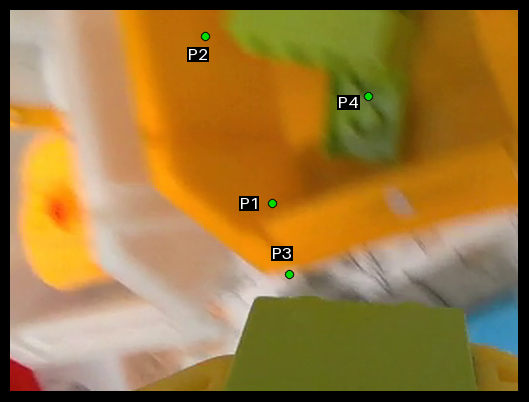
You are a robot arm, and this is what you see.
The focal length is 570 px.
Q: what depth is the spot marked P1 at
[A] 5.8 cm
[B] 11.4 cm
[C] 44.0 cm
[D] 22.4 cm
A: [D] 22.4 cm
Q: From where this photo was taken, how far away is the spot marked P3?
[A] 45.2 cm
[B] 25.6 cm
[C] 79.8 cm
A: [B] 25.6 cm
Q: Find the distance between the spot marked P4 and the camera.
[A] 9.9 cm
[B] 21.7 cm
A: [B] 21.7 cm
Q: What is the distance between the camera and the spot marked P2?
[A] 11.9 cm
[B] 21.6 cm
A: [B] 21.6 cm
